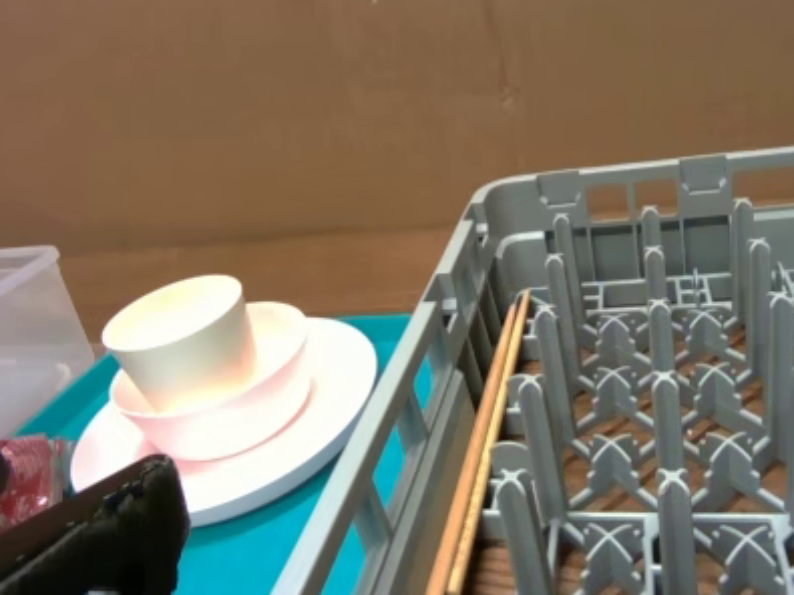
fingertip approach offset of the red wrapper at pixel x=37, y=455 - 22.9 cm
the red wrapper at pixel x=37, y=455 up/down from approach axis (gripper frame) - 20.1 cm down
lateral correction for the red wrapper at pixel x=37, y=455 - 27.6 cm to the left
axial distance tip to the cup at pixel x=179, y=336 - 23.0 cm
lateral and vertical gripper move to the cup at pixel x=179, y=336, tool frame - 17.2 cm to the left / 11.7 cm down
